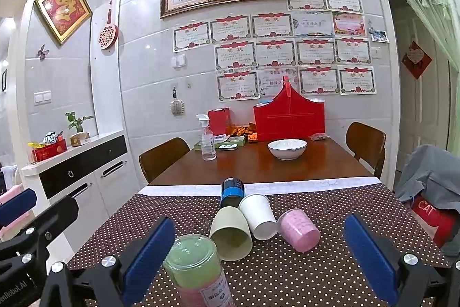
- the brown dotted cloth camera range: 0.29 m
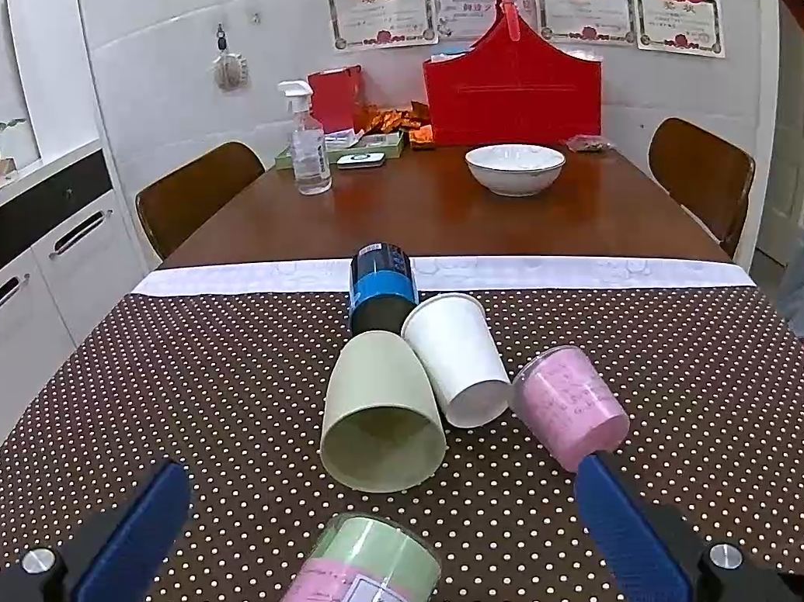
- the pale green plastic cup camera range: 0.34 m
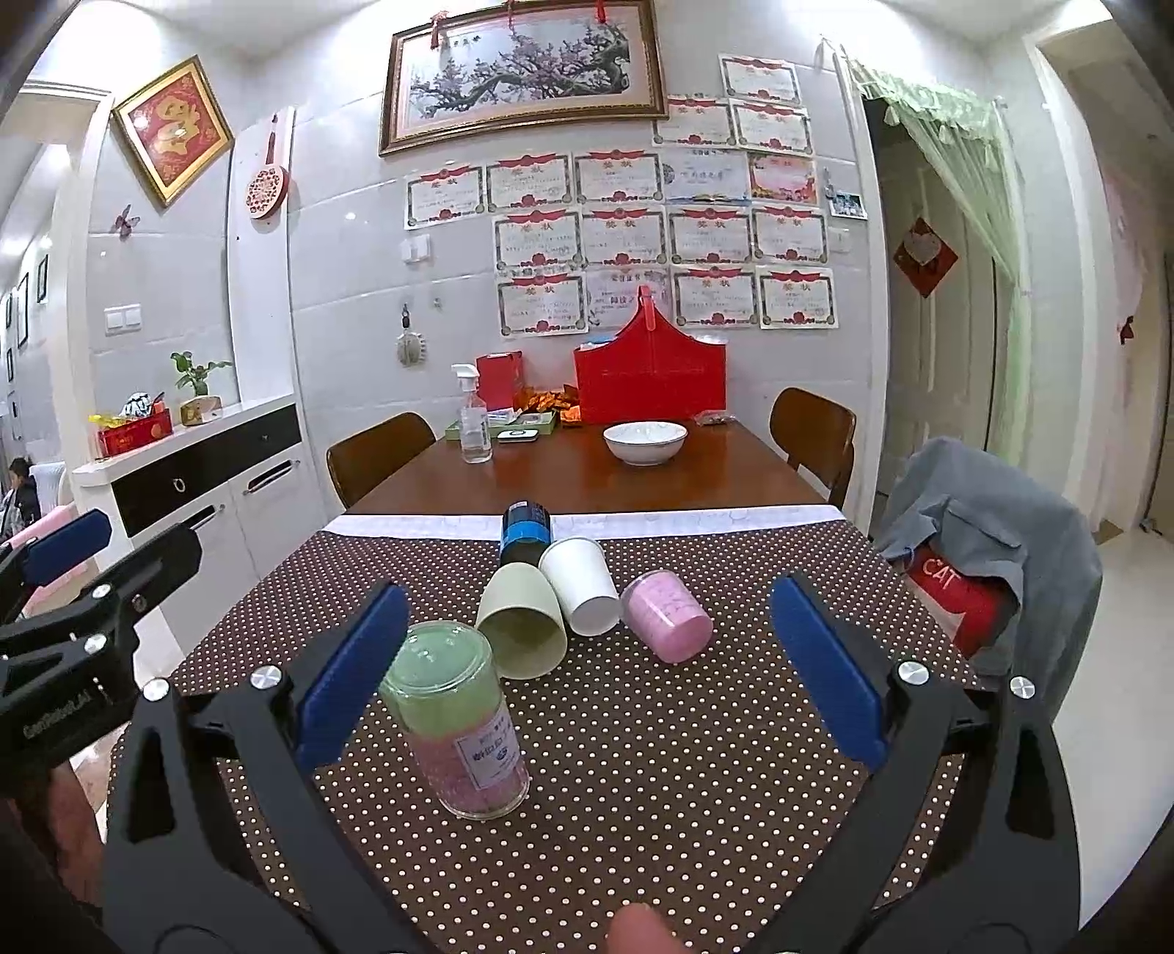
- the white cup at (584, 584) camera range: 0.41 m
